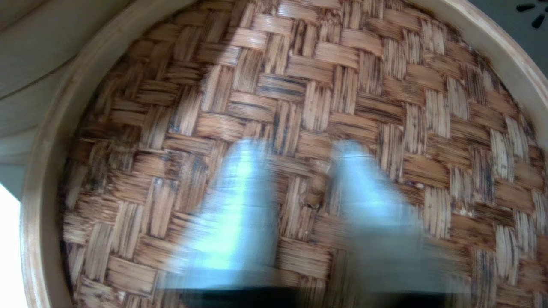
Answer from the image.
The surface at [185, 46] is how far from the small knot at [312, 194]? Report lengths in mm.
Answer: About 100 millimeters.
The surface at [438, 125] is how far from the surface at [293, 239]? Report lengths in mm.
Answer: About 91 millimeters.
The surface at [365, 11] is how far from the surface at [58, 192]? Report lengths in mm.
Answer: About 184 millimeters.
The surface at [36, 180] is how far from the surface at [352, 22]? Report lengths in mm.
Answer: About 174 millimeters.
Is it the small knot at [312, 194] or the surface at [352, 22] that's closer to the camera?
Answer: The small knot at [312, 194].
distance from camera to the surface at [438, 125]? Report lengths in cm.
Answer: About 13.7 centimeters.
